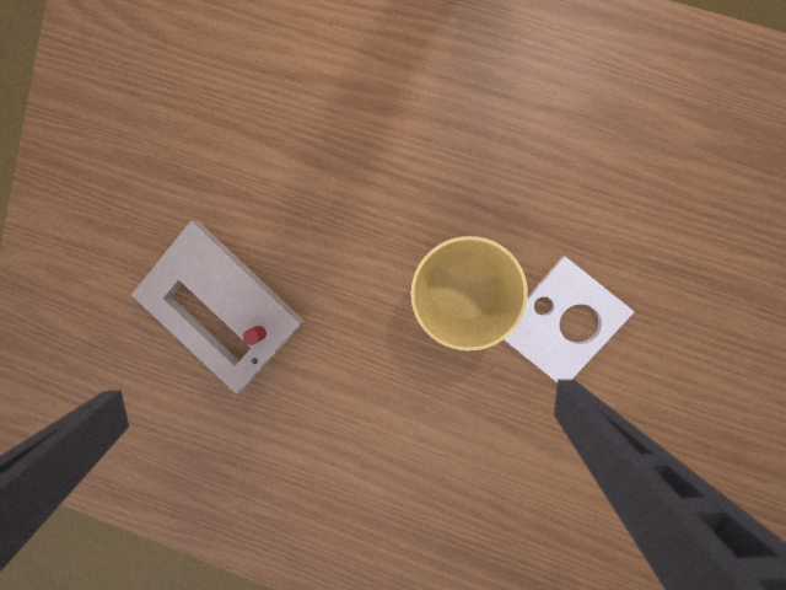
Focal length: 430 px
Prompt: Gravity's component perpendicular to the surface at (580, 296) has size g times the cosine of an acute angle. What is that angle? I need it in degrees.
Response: 0

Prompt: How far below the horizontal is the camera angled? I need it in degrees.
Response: 81

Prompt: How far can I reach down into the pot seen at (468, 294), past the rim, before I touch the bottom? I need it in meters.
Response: 0.087

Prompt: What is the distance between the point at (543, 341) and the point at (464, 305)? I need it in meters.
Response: 0.098

